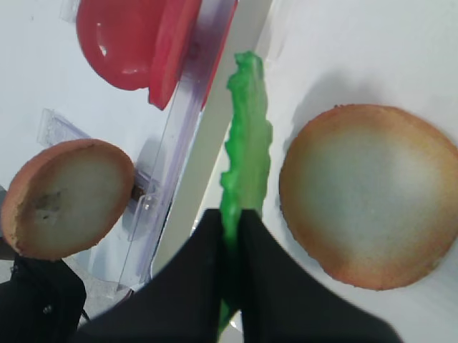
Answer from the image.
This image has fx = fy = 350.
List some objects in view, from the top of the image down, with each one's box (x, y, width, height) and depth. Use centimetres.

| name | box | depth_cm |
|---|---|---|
| red plastic object | [77, 0, 125, 109] | 21.1 |
| clear plastic container | [0, 0, 238, 287] | 36.0 |
| clear plastic container | [259, 0, 199, 343] | 21.0 |
| round bread bun | [279, 105, 179, 185] | 18.1 |
| round bread bun | [1, 139, 133, 122] | 24.2 |

